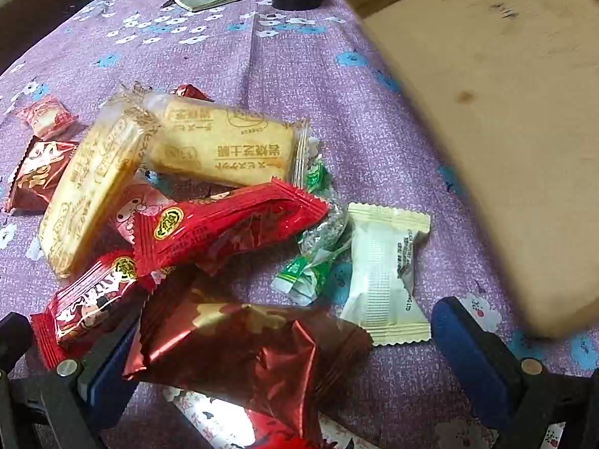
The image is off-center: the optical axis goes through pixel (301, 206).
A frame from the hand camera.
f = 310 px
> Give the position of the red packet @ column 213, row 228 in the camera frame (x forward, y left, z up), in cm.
[10.1, 2.9, -0.7]
